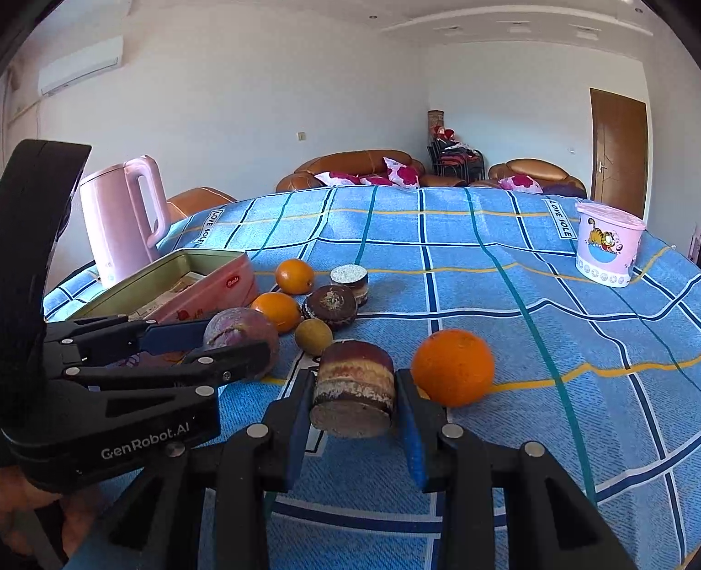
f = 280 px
- farther from lens, pixel x=453, y=403 or pixel x=547, y=169: pixel x=547, y=169
- deeper of pixel x=501, y=181 and pixel x=328, y=539: pixel x=501, y=181
- pixel x=523, y=99 to pixel x=239, y=471 straight line (cm): 451
- pixel x=239, y=471 distance from lens (cm): 5
- camera range to pixel x=201, y=167 (cm): 202
- estimated depth of pixel x=523, y=99 (cm): 274
